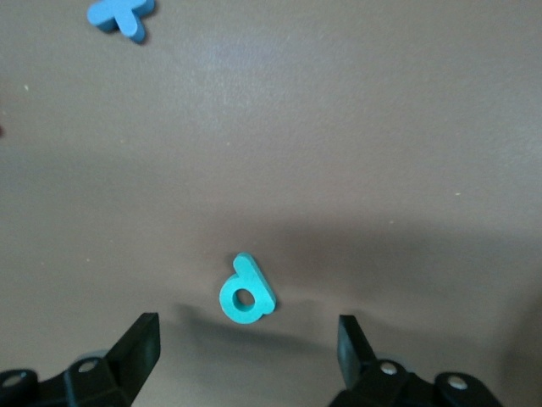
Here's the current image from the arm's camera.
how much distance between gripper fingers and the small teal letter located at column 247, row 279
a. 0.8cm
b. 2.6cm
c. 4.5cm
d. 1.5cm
b
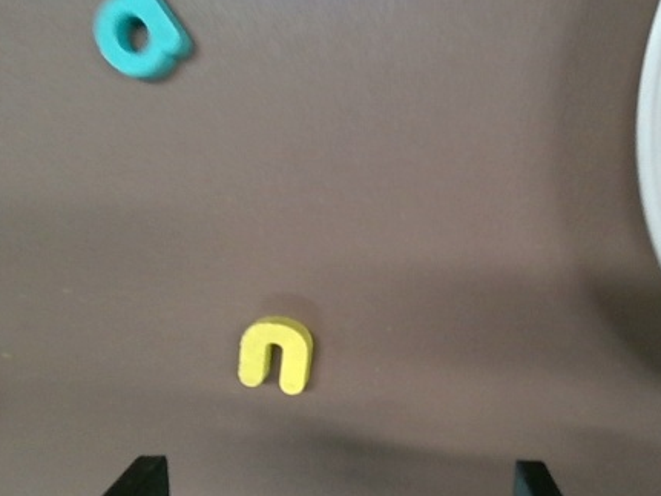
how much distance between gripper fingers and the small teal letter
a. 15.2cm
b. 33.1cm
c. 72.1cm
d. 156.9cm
a
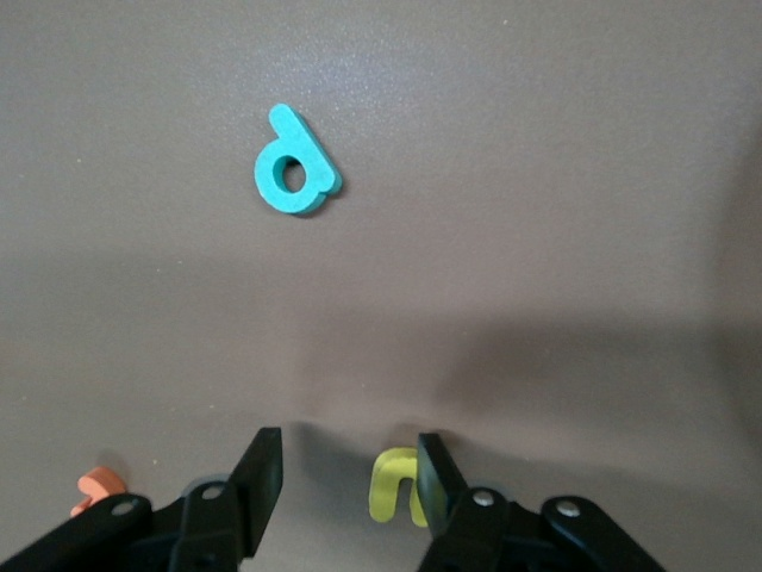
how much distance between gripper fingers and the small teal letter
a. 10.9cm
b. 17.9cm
a
